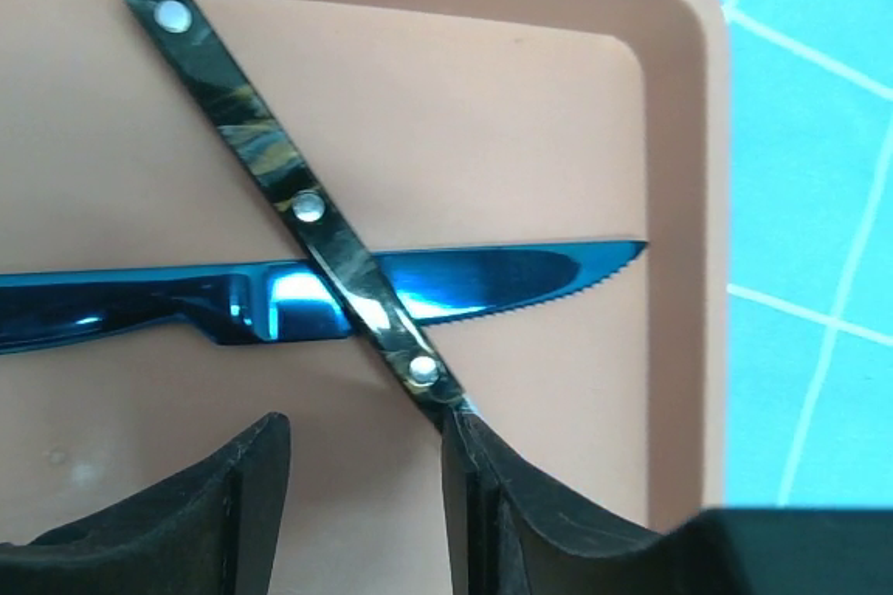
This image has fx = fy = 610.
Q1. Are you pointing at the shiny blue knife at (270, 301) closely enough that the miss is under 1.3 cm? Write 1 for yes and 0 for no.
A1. 0

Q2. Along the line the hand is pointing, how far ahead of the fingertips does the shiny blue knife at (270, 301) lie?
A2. Around 0.8 in forward.

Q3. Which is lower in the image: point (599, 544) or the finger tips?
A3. In the image, point (599, 544) appears lower than the finger tips.

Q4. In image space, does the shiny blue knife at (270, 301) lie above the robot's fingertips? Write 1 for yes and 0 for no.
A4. 1.

